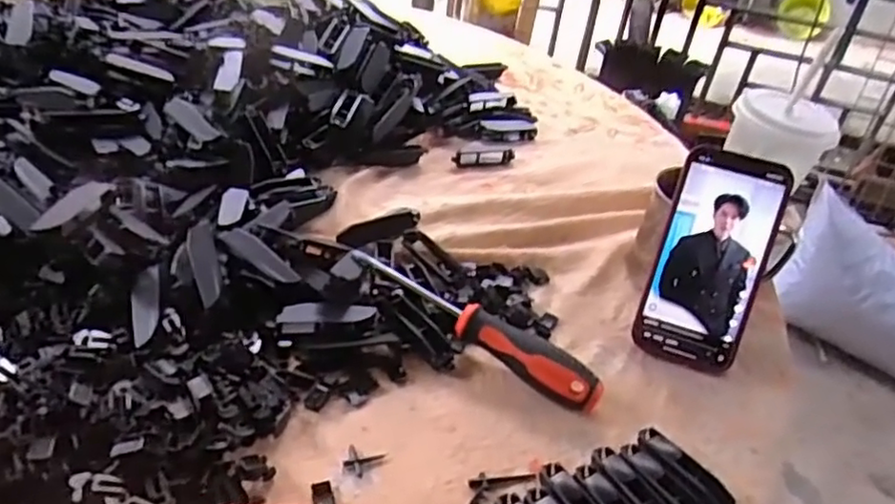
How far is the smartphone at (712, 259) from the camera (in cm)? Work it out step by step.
Edges: (745, 155), (675, 361)
Physical size parallel to the image plane: about 16.3 cm
Size in the image = sqrt((745 - 675)^2 + (361 - 155)^2) = 218 px
Focal length: about 650 px
Distance from the camera = focal length * physical size / size in the image = 650 * 16.3 / 218 = 48.6 cm
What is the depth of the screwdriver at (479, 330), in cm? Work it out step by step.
Edges: (351, 251), (599, 399)
Physical size parallel to the image plane: about 20.9 cm
Size in the image = sqrt((599 - 351)^2 + (399 - 251)^2) = 289 px
Distance from the camera = focal length * physical size / size in the image = 650 * 20.9 / 289 = 47.0 cm
